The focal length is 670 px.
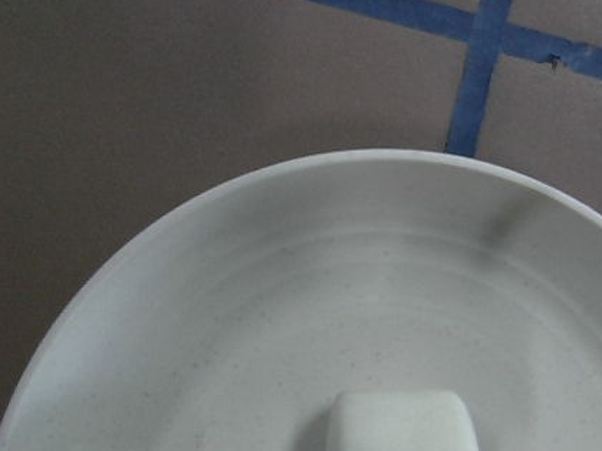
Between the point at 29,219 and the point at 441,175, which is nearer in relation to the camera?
the point at 441,175

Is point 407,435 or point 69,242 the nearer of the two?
point 407,435

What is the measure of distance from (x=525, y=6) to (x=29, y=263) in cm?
16.8

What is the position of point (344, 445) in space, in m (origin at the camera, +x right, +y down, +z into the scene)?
(0.011, 0.058, 0.173)

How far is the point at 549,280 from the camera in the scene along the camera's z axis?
18.4cm

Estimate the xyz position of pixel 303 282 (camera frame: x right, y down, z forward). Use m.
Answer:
(0.001, 0.016, 0.188)

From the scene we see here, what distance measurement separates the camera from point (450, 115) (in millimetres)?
201

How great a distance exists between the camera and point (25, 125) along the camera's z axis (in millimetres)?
203

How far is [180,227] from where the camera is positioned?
0.17 metres

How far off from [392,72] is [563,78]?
0.175 feet

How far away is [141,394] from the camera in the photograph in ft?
0.60

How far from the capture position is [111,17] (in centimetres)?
20.7

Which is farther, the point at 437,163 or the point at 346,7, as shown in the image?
the point at 346,7

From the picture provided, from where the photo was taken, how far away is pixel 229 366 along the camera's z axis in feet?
0.61

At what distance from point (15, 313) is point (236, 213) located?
0.07 meters

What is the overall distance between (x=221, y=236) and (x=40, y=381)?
0.06m

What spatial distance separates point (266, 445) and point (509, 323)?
0.252 ft

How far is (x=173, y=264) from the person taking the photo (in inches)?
6.99

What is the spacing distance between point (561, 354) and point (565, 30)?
0.10 metres

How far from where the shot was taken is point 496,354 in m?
0.19

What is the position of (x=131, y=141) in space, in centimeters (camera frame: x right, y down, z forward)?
(-5.0, -2.5, 20.2)
